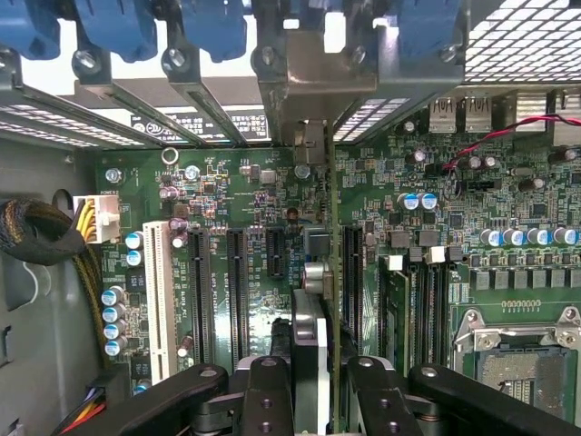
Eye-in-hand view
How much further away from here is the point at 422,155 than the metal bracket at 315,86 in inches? 3.8 inches
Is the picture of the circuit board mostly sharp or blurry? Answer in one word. Sharp
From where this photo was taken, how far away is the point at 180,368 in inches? 7.6 inches
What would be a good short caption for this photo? Robot gripper inside an open computer case
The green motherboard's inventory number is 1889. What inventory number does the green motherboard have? The green motherboard's inventory number is 1889.
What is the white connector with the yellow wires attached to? It is on the left side of the green circuit board.
